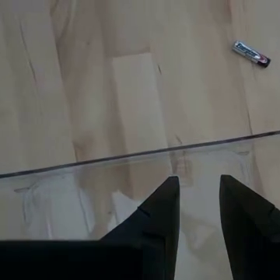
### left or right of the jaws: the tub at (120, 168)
The tub at (120, 168)? left.

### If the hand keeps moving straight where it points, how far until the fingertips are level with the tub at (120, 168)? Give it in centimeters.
13.2 centimeters along the approach axis.

